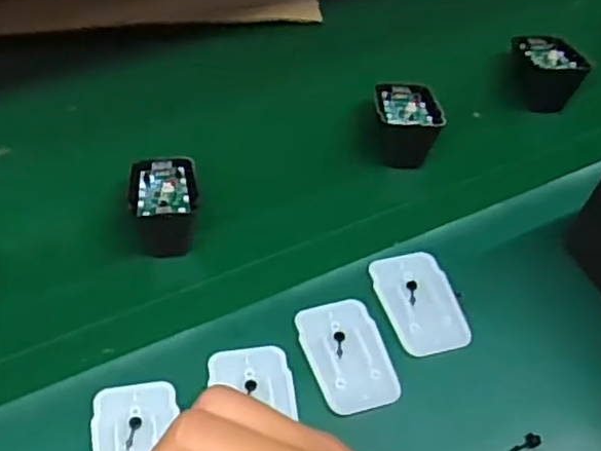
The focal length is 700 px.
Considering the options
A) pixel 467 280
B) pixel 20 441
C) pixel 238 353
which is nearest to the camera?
pixel 20 441

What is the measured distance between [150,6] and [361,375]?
382mm

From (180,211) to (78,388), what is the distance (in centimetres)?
12.2

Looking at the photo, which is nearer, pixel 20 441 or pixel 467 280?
pixel 20 441

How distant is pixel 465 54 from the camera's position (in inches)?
23.25

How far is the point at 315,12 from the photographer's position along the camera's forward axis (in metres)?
0.615

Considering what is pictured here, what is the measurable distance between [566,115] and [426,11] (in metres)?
0.153

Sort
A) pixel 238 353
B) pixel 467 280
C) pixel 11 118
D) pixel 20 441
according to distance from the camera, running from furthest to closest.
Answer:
pixel 11 118
pixel 467 280
pixel 238 353
pixel 20 441

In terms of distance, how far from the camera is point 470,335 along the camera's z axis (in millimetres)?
413

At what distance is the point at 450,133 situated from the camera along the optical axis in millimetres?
549

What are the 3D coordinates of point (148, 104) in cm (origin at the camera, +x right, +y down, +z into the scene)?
(-11.6, -9.2, 53.2)

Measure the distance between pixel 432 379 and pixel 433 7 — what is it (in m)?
0.374

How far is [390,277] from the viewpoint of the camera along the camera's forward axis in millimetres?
437

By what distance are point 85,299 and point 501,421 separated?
25.3 centimetres

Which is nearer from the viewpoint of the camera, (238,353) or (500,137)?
(238,353)

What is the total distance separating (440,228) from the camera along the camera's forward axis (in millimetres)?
469

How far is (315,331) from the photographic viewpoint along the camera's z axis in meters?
0.407

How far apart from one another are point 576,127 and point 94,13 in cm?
40.1

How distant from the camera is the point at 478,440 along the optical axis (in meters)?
0.379

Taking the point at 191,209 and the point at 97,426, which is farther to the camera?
the point at 191,209

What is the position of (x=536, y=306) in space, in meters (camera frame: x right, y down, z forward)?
(0.140, 0.049, 0.424)

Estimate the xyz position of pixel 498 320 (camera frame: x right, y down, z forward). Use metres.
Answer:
(0.117, 0.056, 0.418)

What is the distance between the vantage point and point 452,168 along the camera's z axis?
51.7cm
